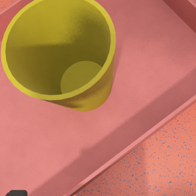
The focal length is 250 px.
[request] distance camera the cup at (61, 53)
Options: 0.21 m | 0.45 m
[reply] 0.21 m
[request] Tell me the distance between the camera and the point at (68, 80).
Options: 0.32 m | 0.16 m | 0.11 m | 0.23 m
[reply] 0.23 m
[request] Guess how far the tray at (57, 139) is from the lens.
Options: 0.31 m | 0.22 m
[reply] 0.22 m
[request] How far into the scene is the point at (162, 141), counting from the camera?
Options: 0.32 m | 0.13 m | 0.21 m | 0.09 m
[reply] 0.21 m
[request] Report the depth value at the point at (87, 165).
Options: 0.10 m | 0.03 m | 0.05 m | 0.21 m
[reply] 0.21 m
